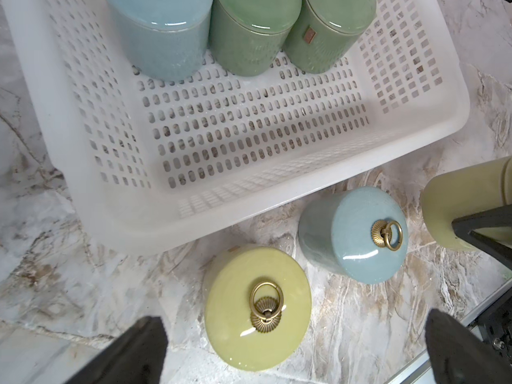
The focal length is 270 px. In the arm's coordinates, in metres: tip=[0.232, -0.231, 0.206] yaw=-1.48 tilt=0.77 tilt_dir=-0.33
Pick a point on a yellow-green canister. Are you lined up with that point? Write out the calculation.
Yellow-green canister: at (256, 308)
Where the gripper would land if it went straight down: (242, 283)
Gap right in the picture ≈ 0.010 m
Gap up in the picture ≈ -0.015 m
Picture right, in the arm's axes = (cos(yaw), sin(yaw)) = (cos(-1.48), sin(-1.48)) = (0.091, -0.996)
Picture up, in the arm's axes = (-sin(yaw), cos(yaw)) = (0.996, 0.091)
Move = gap right × picture right + gap up × picture up = 0.010 × (0.091, -0.996) + (-0.015) × (0.996, 0.091) = (-0.014, -0.011) m
New position = tip + move = (0.232, -0.231) + (-0.014, -0.011) = (0.218, -0.242) m
Distance to move = √((-0.014)² + (-0.011)²) = 0.018 m
Lined up (within 0.02 m)? 0.018 < 0.02, so yes
